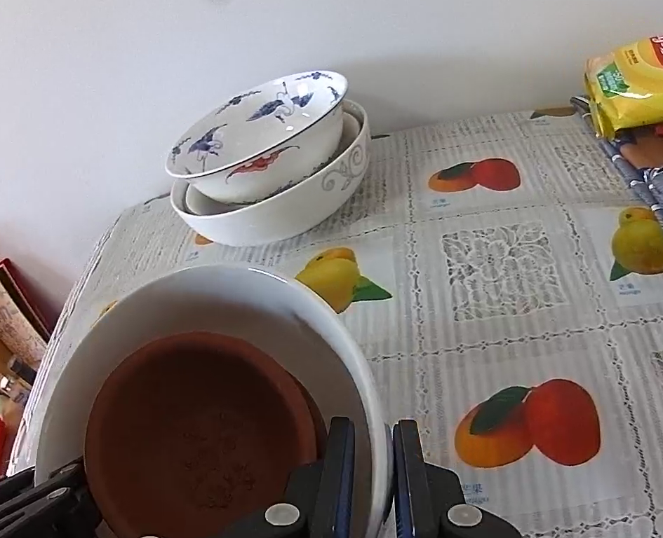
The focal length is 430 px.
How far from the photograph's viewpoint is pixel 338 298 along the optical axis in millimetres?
320

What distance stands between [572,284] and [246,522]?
267 mm

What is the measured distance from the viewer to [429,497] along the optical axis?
0.259 ft

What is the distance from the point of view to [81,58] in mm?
433

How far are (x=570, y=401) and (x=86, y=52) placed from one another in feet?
1.986

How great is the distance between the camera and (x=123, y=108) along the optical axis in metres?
0.483

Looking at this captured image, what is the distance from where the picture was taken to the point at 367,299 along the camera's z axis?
313 mm

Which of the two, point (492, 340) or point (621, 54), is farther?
point (621, 54)

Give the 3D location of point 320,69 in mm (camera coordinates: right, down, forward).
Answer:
(-16, -223, 446)

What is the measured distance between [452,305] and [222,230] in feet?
0.623

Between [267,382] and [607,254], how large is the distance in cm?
26.8

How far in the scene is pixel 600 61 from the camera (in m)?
0.339

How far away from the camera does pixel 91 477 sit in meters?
0.103

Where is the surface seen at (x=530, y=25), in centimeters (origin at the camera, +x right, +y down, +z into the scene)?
(20.7, -27.5, 38.4)

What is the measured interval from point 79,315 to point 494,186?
18.09 inches

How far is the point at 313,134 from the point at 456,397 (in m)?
0.219

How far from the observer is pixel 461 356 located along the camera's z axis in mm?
256

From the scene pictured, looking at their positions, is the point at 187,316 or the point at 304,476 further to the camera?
the point at 187,316

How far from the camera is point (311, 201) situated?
0.337 meters

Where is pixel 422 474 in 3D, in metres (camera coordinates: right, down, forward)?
(0.019, 0.045, 0.085)

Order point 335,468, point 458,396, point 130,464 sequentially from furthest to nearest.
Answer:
point 458,396 > point 130,464 > point 335,468

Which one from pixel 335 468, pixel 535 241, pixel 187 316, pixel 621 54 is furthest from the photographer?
pixel 621 54

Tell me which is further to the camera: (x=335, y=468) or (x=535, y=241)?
(x=535, y=241)
